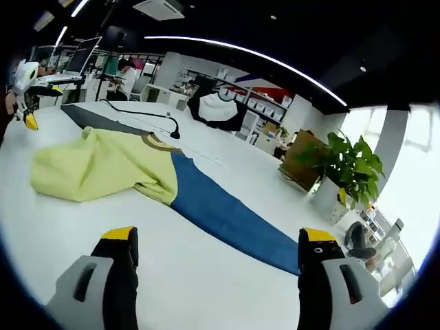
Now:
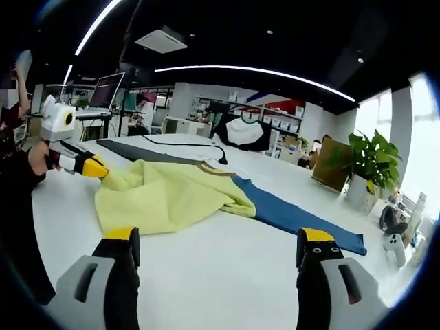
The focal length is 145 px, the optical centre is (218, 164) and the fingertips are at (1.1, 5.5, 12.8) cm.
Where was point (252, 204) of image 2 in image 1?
[176, 188]
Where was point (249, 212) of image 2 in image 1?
[164, 197]
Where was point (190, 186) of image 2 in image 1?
[113, 157]
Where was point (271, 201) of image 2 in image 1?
[205, 189]
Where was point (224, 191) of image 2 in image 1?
[146, 168]
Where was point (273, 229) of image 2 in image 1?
[185, 221]
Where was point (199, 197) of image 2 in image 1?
[117, 170]
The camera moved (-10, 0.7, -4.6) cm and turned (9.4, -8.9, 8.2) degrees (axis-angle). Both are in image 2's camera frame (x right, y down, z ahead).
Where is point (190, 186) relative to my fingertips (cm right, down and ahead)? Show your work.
In image 1: (113, 157)
Lens distortion: too large to triangulate
Estimated depth ≈ 28.2 cm
Right of the camera ≈ -5.6 cm
Down from the camera ≈ 4.4 cm
Offset = (right, down, depth) − fingertips = (-5.6, 4.4, 28.2) − (1.1, 5.5, 12.8) = (-6.7, -1.1, 15.4) cm
Between the fingers? no
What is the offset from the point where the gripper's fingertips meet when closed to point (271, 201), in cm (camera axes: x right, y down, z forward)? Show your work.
In image 1: (205, 189)
Lens distortion: too large to triangulate
Estimated depth ≈ 33.3 cm
Right of the camera ≈ 13.0 cm
Down from the camera ≈ 9.2 cm
Offset = (right, down, depth) − fingertips = (13.0, 9.2, 33.3) − (1.1, 5.5, 12.8) = (11.9, 3.7, 20.5) cm
Between the fingers? no
